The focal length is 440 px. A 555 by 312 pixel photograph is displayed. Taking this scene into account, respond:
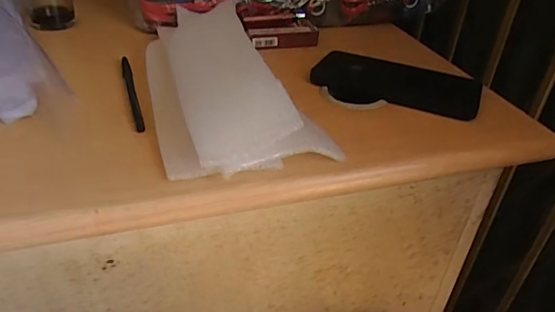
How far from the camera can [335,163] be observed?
33.7cm

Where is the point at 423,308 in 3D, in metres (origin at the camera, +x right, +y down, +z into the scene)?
(0.175, 0.183, 0.528)

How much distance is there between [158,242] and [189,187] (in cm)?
6.7

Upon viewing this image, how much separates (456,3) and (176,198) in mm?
649

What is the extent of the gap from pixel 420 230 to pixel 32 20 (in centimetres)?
51.4

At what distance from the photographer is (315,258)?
0.426 meters

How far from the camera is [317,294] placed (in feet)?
1.520

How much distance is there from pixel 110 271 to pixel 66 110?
14.5 cm

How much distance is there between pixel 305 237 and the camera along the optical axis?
0.402m

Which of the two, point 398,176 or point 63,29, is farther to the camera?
point 63,29

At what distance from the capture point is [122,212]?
0.975 feet

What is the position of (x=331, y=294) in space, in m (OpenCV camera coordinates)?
(0.057, 0.147, 0.468)

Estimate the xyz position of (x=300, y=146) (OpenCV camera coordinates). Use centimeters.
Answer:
(1.7, -0.7, 32.5)

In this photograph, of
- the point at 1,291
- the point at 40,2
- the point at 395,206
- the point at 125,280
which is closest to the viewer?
the point at 1,291

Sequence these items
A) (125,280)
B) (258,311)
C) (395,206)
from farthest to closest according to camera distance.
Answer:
(258,311)
(395,206)
(125,280)

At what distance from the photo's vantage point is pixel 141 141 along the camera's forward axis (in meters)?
0.357

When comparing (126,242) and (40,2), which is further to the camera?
(40,2)

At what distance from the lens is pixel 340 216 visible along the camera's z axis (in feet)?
1.299

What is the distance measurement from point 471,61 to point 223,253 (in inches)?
22.61

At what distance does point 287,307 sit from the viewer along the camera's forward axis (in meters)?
0.461

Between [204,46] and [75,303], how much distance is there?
26.0cm

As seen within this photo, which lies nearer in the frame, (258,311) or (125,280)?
(125,280)

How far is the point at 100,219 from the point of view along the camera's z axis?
29.5 cm
